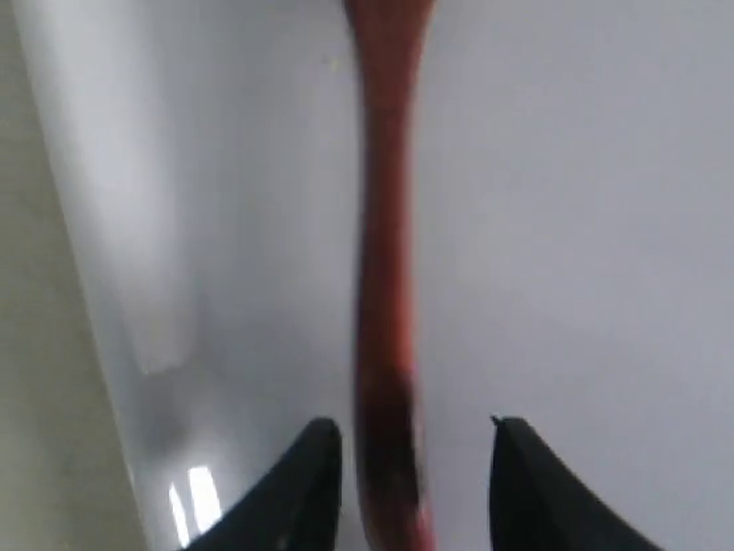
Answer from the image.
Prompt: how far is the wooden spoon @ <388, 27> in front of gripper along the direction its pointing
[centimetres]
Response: 2.9 cm or so.

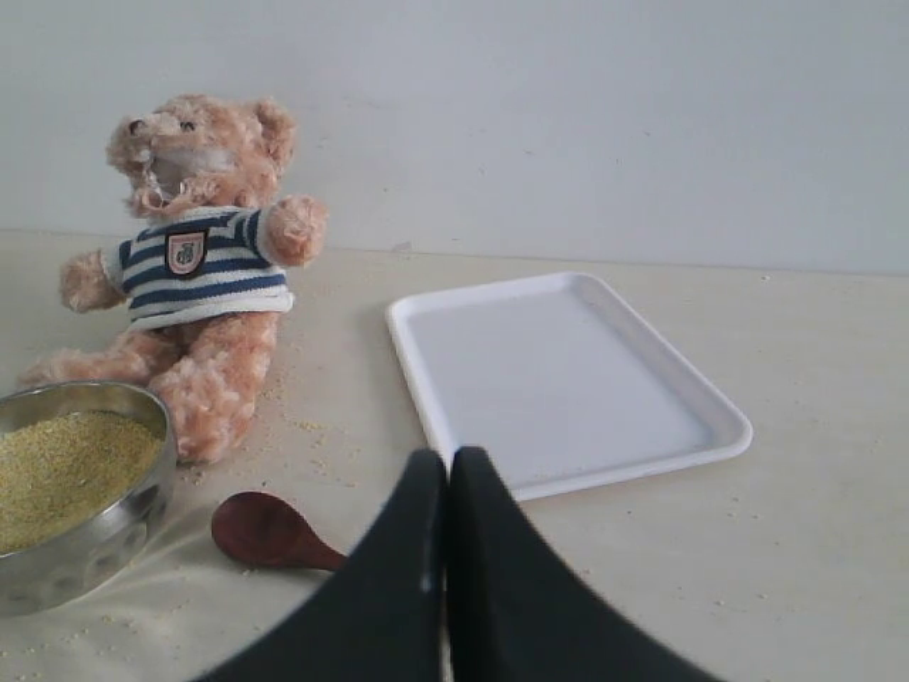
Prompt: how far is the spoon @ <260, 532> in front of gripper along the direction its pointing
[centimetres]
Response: 21.0 cm or so.

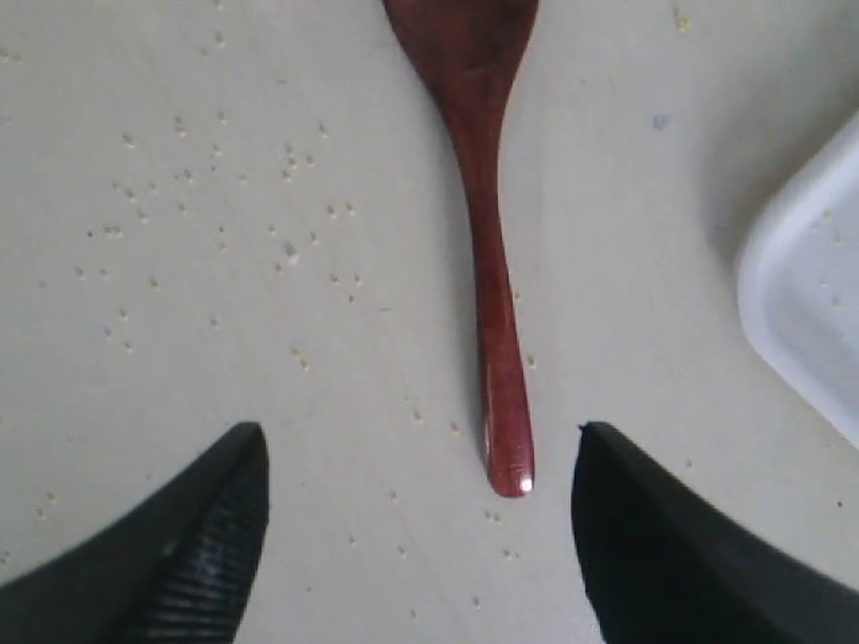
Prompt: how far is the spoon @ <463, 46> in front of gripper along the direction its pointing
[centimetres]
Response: 8.2 cm or so.

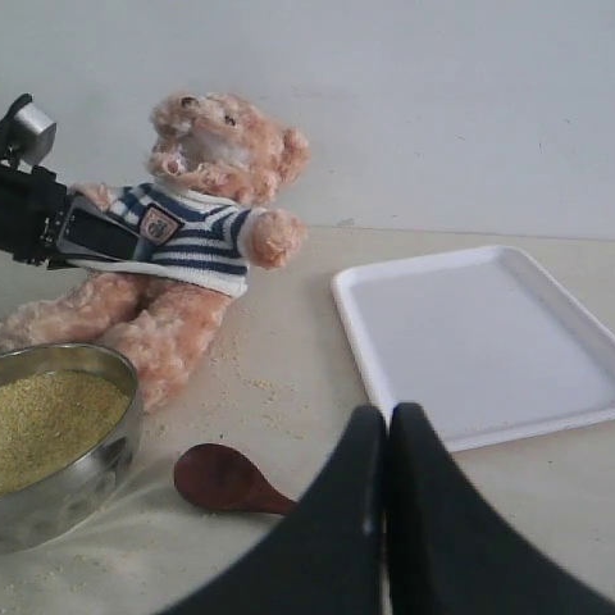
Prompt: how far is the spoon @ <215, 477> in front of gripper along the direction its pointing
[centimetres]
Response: 21.2 cm or so.

